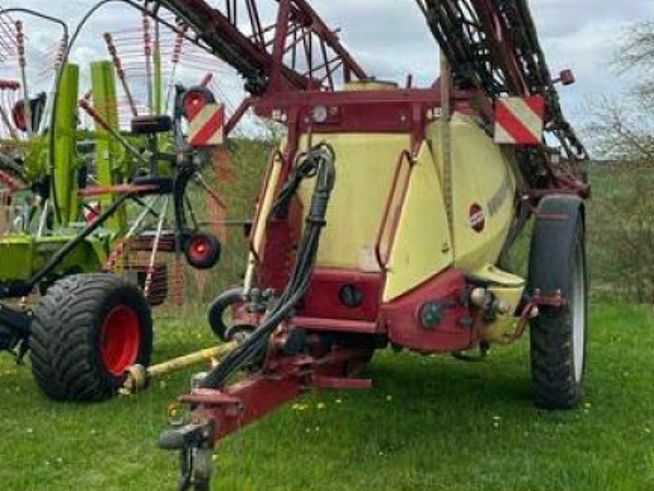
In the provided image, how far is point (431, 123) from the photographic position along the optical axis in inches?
193

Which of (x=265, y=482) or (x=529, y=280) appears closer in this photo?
(x=265, y=482)

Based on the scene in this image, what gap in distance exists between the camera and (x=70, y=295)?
598 cm

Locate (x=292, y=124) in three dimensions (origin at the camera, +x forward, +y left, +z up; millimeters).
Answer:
(5210, 192, 668)

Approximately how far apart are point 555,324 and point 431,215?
1.22 meters

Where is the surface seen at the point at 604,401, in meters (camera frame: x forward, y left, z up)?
(6.15, -1.75, -0.97)

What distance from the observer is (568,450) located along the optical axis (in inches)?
196

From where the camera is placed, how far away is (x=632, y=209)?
1217cm

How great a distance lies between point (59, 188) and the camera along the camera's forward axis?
765cm

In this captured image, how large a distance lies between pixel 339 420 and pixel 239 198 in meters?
7.68

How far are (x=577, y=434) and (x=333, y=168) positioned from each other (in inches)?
80.4

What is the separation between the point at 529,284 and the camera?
17.8ft

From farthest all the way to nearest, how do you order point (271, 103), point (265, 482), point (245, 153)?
point (245, 153) → point (271, 103) → point (265, 482)

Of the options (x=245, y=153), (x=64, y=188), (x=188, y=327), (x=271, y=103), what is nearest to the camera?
(x=271, y=103)

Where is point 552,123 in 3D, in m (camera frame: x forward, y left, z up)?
(6.61, -1.56, 0.85)

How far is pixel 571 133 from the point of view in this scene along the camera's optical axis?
23.0 feet

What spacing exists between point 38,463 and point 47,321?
4.09 feet

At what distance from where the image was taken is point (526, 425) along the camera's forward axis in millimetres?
5488

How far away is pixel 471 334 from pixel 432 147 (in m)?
0.97

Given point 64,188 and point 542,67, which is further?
point 64,188

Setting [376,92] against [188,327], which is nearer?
[376,92]

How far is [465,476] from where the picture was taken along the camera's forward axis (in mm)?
4585

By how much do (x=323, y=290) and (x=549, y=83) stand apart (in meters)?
2.30
